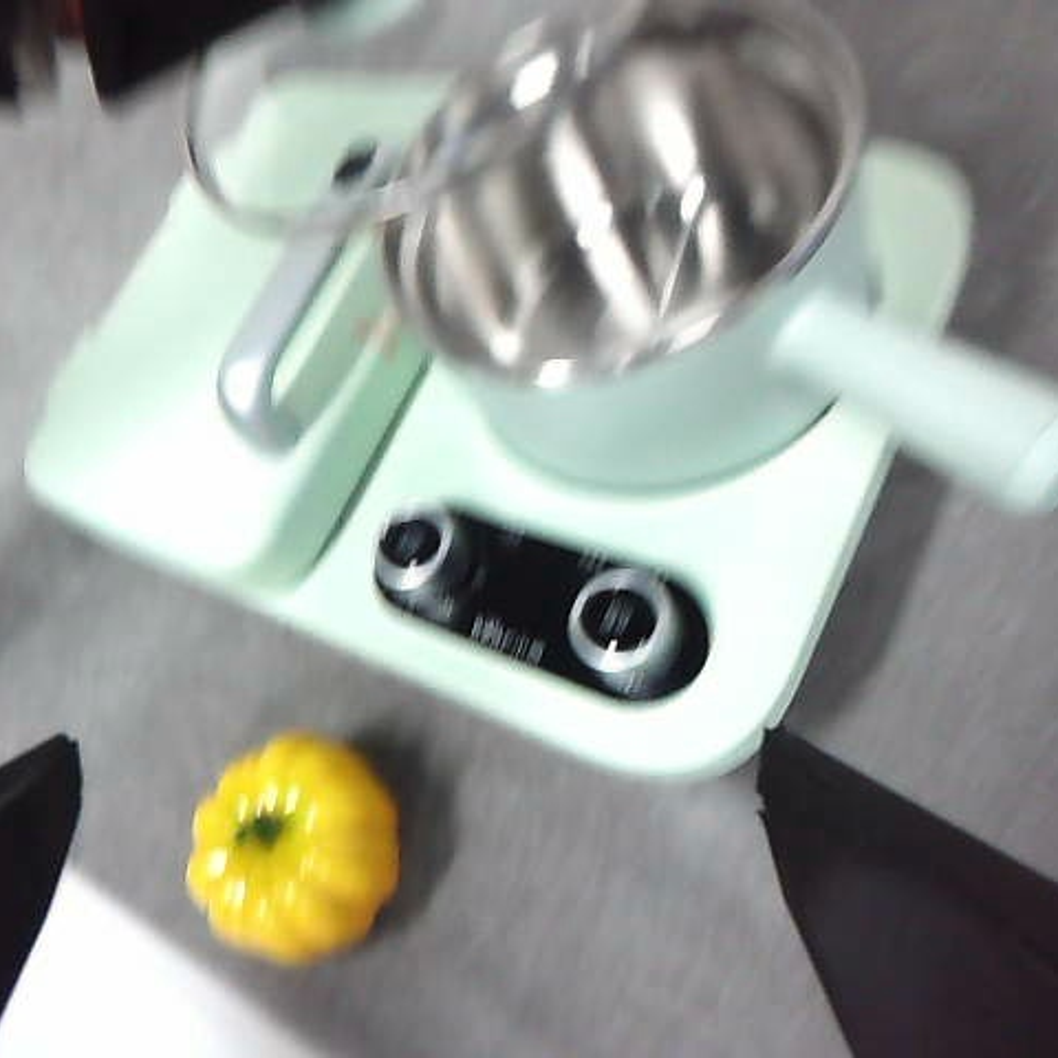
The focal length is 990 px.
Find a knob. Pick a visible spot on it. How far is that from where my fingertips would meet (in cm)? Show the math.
Where the fingertips would meet: pixel (426, 764), depth ≈ 12.3 cm
Knob: pixel (624, 618), depth ≈ 32.2 cm
Ahead = object depth - fingertip depth = 32.2 - 12.3 = 19.9 cm
Right of the fingertips ≈ 6.6 cm
Down from the fingertips ≈ 0.0 cm
Distance = sqrt(ahead^2 + right^2 + down^2) = sqrt(19.9^2 + 6.6^2 + 0.0^2) = 21.0 cm
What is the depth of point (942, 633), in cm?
34.8
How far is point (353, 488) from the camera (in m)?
0.409
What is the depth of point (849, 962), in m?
0.101
